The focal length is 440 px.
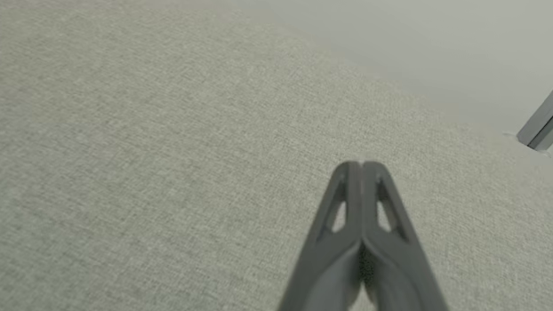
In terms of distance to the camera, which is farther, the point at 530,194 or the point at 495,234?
the point at 530,194

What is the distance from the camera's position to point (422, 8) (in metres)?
0.646

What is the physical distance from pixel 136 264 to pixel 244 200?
0.062 metres

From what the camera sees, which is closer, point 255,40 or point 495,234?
point 495,234

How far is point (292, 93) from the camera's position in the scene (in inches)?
13.39

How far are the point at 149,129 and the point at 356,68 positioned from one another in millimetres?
234

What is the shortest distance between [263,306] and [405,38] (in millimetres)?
587

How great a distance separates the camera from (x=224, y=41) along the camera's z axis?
37.8 cm

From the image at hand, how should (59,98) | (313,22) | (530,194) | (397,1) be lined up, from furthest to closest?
(313,22) > (397,1) > (530,194) > (59,98)

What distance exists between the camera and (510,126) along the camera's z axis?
2.267ft

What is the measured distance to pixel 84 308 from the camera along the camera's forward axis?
0.185 metres

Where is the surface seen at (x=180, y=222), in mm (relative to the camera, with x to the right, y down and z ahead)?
(-44, 32, 223)

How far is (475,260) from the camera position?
0.251 meters

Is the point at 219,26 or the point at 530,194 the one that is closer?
the point at 530,194

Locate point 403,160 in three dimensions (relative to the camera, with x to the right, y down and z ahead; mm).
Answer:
(93, 3, 311)

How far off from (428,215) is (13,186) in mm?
219

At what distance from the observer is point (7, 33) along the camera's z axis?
1.001ft

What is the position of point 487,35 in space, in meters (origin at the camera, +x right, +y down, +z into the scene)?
(0.328, -0.191, 0.629)

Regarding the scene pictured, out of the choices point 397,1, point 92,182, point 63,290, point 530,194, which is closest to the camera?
point 63,290

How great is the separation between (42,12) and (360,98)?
0.786 ft

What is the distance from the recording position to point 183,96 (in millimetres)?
297

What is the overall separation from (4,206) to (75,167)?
0.034 metres

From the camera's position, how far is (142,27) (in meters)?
0.356
